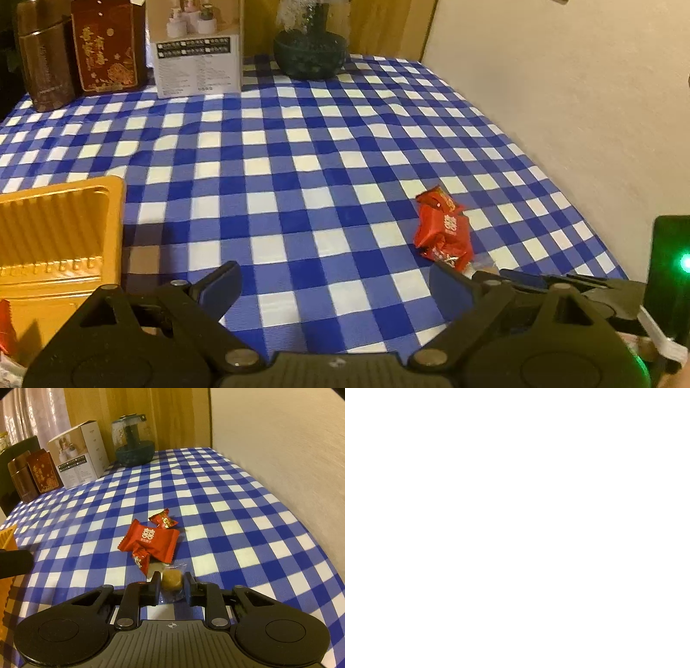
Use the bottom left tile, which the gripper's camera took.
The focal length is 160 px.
(1) Depth to the checked tablecloth @ [215, 517], please. A rough figure will do. Tell me briefly.
Solution: From the lens, the checked tablecloth @ [215, 517] is about 0.24 meters away.
(2) Depth of pixel [190, 490] from the viewer? A rough figure will do. Tell me briefly.
Solution: Looking through the camera, pixel [190, 490] is about 0.31 meters away.
(3) What is the distance between the checked tablecloth @ [215, 517] and pixel [190, 490], measured point to point? A rough figure will do. Tell me briefly.
Solution: Measured point to point, the checked tablecloth @ [215, 517] and pixel [190, 490] are 0.10 meters apart.
(4) How far off is pixel [307, 552] from whoever took this picture? A rough figure will do. Tell me briefly.
Solution: Seen from the camera, pixel [307, 552] lies at a depth of 0.17 meters.
